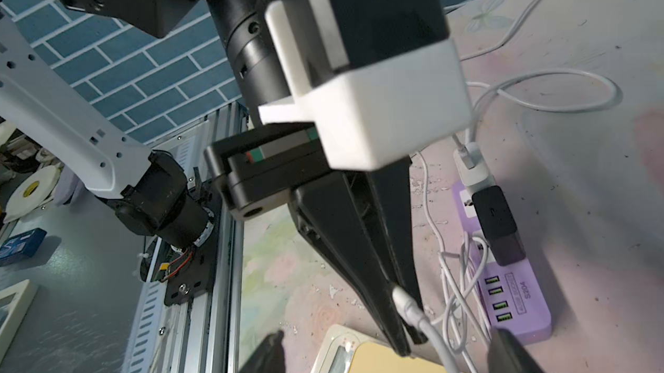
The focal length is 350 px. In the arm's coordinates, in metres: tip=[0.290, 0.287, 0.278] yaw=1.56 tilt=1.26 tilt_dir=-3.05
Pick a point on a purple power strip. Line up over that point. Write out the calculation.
Purple power strip: pixel (517, 297)
Spot straight below the gripper: below the image
Gap right in the image ≈ 0.053 m
Gap up in the image ≈ 0.099 m
Image right, in the arm's axes = (cos(yaw), sin(yaw)) = (cos(1.56), sin(1.56)) = (0.011, 1.000)
Image up, in the arm's axes = (-sin(yaw), cos(yaw)) = (-1.000, 0.011)
Move = gap right × image right + gap up × image up = 0.053 × (0.011, 1.000) + 0.099 × (-1.000, 0.011) = (-0.098, 0.054) m
Goal = tip + move = (0.290, 0.287) + (-0.098, 0.054) = (0.192, 0.341) m
Length of the move = √((-0.098)² + 0.054²) = 0.112 m
Lined up before the move (within 0.02 m)? 0.112 ≥ 0.02, so no
